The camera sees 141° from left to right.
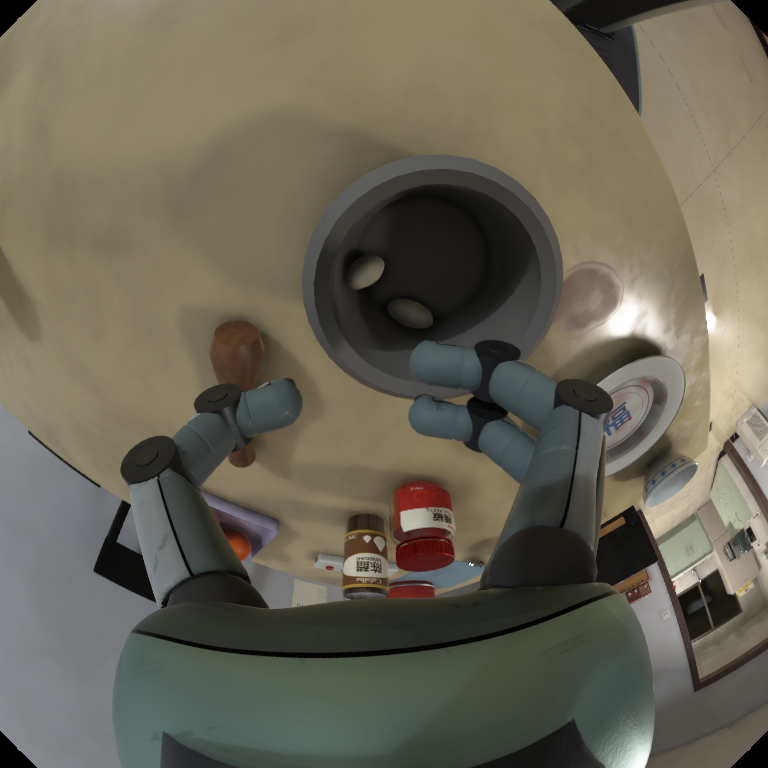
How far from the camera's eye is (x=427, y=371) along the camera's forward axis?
10.1 centimetres

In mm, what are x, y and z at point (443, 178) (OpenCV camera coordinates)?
(22, -77, 97)

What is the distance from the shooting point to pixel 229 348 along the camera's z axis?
18.5 cm

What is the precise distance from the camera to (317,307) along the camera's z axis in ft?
0.420

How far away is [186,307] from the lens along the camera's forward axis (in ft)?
0.668

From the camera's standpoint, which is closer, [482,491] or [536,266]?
[536,266]

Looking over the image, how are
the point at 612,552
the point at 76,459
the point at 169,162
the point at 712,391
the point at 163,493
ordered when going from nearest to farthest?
the point at 163,493 < the point at 169,162 < the point at 76,459 < the point at 612,552 < the point at 712,391

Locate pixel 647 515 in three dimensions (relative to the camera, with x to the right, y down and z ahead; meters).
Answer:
(3.107, 1.551, 2.511)

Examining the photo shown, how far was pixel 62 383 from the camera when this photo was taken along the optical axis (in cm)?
24.3

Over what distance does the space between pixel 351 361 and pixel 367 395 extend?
11.6cm

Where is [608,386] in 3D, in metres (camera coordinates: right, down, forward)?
(0.207, 0.002, 0.237)

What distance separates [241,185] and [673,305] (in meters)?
0.376

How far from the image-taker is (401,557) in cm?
27.7

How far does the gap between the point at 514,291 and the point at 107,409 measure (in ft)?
1.400

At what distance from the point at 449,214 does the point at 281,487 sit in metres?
0.335

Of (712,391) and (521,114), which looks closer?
(521,114)

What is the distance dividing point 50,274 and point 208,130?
0.733ft

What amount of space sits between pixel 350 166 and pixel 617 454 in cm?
42.0

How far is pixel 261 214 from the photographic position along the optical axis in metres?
0.168

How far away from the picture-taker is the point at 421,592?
571mm

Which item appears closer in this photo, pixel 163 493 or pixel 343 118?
pixel 163 493

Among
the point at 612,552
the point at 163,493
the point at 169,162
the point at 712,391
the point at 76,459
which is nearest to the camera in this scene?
the point at 163,493

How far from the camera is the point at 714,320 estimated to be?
3.253 ft
